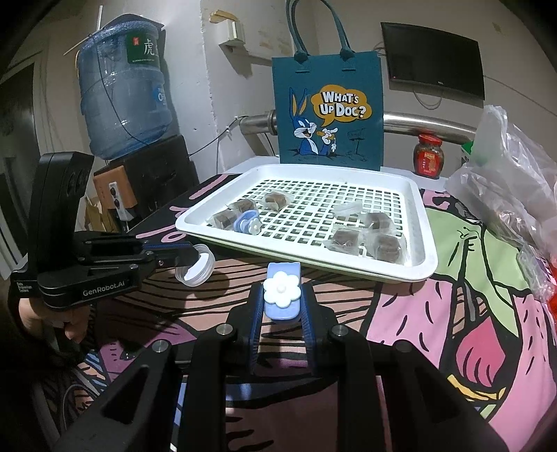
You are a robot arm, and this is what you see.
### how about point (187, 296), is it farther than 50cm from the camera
no

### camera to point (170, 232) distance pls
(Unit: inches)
12.7in

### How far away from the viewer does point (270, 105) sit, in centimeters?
75.3cm

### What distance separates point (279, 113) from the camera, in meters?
0.474m

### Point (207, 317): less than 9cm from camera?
no

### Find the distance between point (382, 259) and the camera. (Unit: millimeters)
190mm

